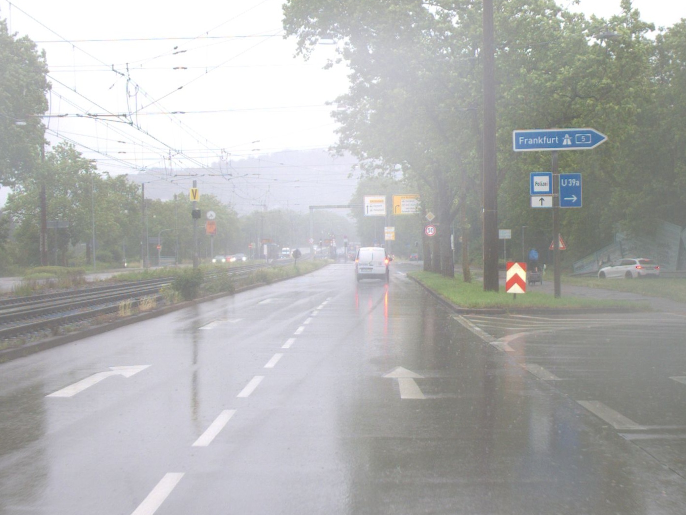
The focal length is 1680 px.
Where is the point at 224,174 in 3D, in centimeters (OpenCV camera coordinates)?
(-362, -252, 5149)

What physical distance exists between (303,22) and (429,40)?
648 cm

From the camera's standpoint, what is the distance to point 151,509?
987 cm

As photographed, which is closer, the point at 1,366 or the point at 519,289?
the point at 1,366

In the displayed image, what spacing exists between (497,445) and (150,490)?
34.5m

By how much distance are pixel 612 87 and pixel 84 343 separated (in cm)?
3204

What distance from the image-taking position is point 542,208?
4435 centimetres

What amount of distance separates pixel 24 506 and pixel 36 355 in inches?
545

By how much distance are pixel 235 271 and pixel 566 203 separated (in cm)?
1648

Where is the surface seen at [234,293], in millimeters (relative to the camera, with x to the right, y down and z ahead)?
(-3630, 1174, 56260)

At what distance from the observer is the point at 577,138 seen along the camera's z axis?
44.5 m

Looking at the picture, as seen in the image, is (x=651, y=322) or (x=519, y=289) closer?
(x=651, y=322)

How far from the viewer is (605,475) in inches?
1752

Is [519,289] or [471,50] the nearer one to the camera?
[519,289]

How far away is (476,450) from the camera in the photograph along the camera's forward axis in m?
44.7

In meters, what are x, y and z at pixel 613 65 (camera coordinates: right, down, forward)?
(8.98, -6.33, 55.65)

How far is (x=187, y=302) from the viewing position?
146ft

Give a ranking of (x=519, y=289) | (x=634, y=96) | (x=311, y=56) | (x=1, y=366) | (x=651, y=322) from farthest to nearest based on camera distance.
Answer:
(x=311, y=56), (x=634, y=96), (x=519, y=289), (x=651, y=322), (x=1, y=366)

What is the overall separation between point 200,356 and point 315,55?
50.5 ft

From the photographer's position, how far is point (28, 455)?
40.2 feet

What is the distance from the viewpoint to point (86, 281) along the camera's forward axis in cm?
7372

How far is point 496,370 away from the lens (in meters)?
44.7

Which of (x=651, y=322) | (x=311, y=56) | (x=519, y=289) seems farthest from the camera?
(x=311, y=56)
